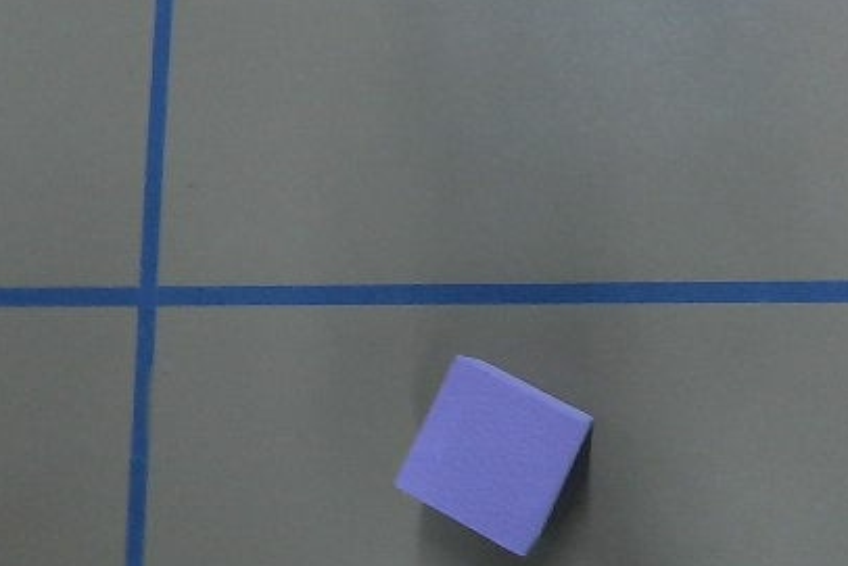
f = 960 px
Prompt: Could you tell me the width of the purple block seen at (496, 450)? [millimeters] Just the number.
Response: 63

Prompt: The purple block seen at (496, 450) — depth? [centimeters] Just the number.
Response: 40.1

